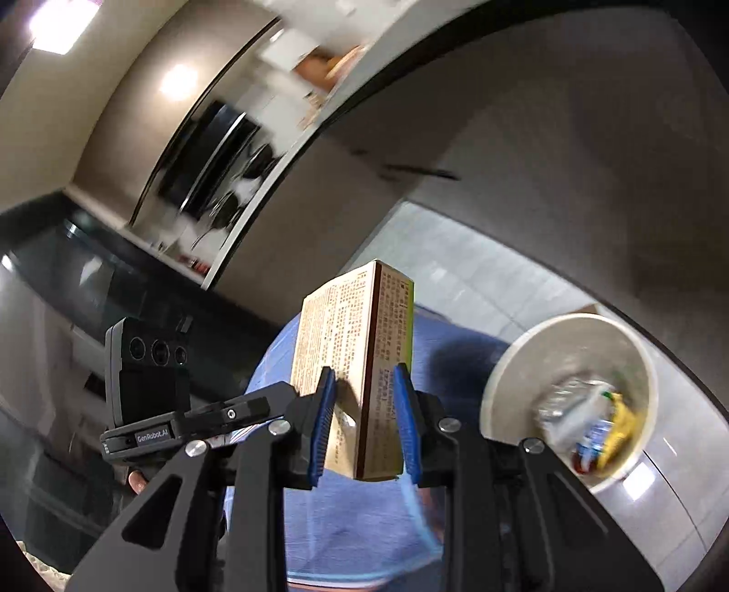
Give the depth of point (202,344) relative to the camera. about 68.8 inches
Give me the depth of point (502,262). about 37.3 inches
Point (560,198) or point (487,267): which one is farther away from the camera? point (487,267)
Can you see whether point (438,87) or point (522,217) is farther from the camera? point (522,217)
